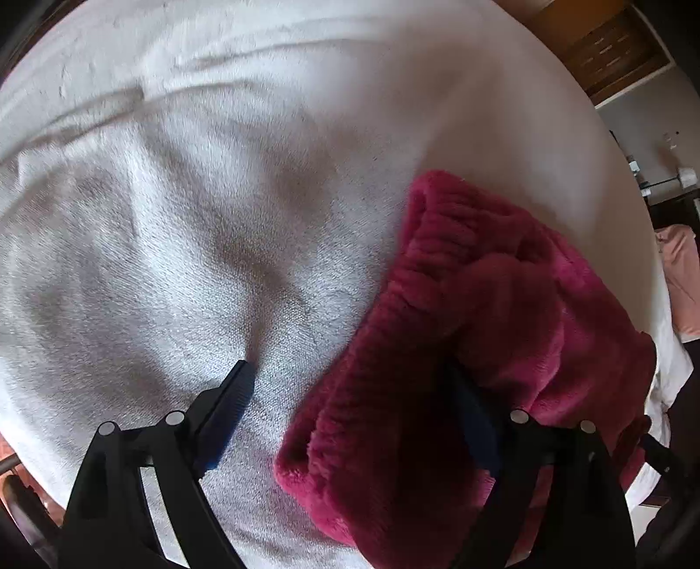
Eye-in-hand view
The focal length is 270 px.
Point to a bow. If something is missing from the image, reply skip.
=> skip
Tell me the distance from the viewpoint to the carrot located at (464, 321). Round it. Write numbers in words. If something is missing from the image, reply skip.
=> skip
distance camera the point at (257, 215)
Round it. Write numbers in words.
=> thirteen centimetres
